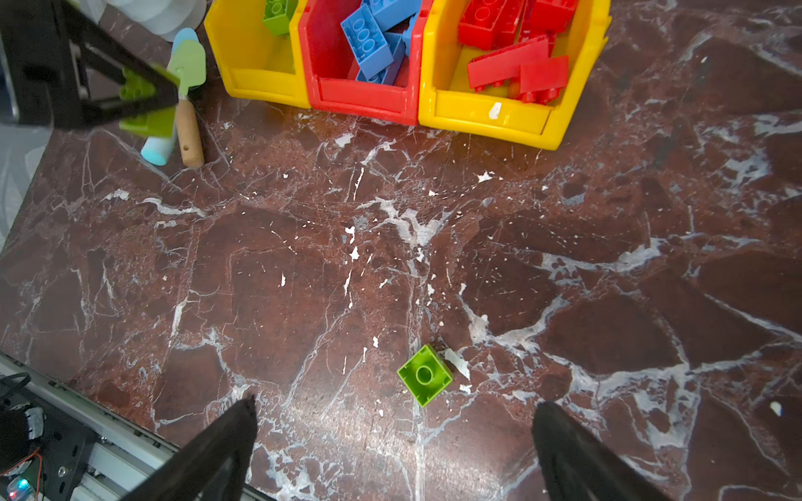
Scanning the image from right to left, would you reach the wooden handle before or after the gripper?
after
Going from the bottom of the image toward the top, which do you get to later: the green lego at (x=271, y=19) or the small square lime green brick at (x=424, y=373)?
the green lego
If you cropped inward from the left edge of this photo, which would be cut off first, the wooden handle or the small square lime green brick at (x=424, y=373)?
the wooden handle
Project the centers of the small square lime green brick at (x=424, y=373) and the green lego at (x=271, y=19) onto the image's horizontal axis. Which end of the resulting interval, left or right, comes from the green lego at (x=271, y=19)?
left
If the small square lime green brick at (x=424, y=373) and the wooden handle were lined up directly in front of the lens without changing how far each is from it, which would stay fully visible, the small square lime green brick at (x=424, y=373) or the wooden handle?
the small square lime green brick
